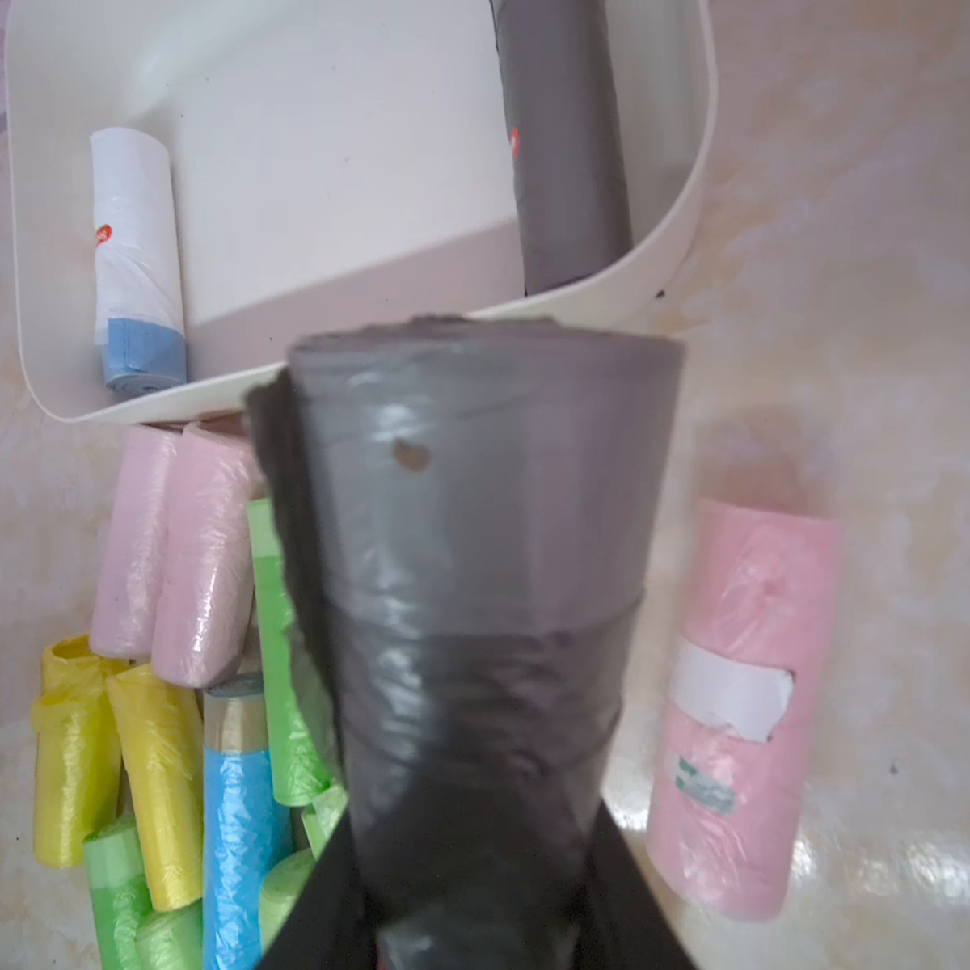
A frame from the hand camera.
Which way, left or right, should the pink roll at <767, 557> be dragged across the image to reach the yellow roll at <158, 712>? left
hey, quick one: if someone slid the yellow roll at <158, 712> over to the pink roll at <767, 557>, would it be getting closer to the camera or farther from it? closer
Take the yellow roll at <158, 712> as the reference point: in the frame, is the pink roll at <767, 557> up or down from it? up
